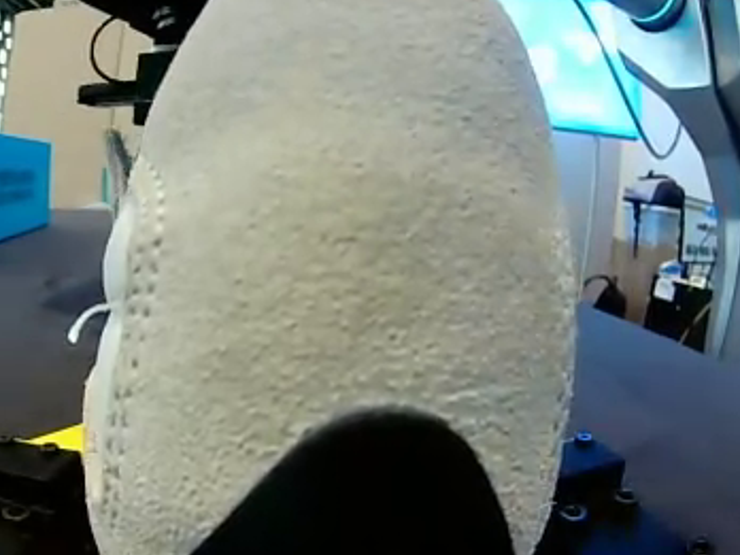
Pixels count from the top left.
Of the surface at <30, 90> and the surface at <617, 526>, the more distant from the viewpoint is the surface at <30, 90>.
The distance of the surface at <598, 239> from the surface at <9, 79> is about 3.83 m.
The surface at <577, 115> sits 1.66 m from the camera.
When the surface at <630, 277> and the surface at <9, 79> are compared by camera distance, the farther is the surface at <630, 277>.
Along the camera's viewing axis, the surface at <15, 543> is 0.05 m out.
The image puts the surface at <598, 239> at a depth of 2.67 m.
